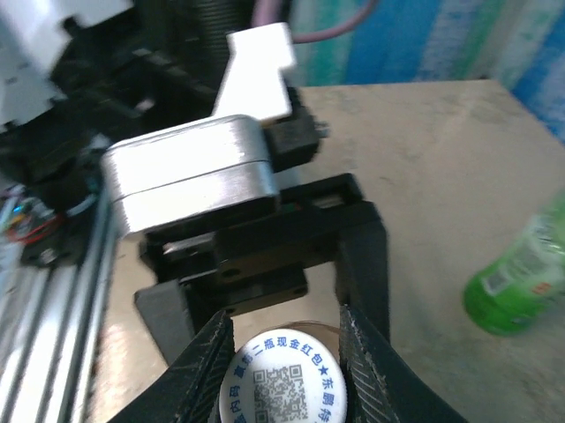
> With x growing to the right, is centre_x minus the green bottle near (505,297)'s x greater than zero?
no
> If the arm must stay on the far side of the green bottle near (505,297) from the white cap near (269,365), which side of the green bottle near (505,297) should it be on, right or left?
right
